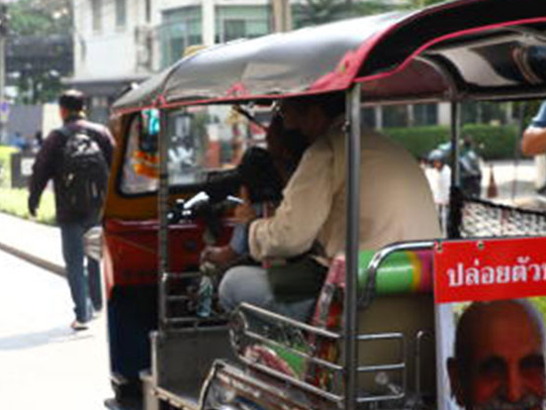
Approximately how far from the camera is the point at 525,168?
138 ft

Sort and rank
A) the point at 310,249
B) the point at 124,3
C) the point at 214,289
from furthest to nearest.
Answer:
1. the point at 124,3
2. the point at 214,289
3. the point at 310,249

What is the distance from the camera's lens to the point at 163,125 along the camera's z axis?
5.94m

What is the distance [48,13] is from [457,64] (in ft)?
234

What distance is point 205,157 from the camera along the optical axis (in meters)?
7.80

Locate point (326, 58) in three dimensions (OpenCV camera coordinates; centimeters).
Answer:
(17, -46, 400)

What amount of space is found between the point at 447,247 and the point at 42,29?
7045cm

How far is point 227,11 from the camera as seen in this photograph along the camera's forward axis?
44409mm

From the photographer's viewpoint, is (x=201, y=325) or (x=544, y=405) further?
(x=201, y=325)

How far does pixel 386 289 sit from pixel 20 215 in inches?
772

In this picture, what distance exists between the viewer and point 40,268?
51.1 ft

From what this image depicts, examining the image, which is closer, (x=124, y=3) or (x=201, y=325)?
(x=201, y=325)

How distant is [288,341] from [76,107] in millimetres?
6081

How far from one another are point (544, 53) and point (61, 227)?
598 cm

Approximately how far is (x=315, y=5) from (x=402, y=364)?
39773 mm

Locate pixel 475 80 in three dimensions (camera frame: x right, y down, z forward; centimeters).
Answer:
(90, -56, 574)

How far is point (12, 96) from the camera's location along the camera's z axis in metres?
69.4

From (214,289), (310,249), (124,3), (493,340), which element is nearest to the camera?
(493,340)

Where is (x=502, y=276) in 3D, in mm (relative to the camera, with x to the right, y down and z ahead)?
(713, 225, 4010)

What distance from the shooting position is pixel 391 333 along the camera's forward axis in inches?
159

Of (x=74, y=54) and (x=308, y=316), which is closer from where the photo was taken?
(x=308, y=316)

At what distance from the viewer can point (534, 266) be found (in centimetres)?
405

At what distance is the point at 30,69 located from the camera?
68171mm
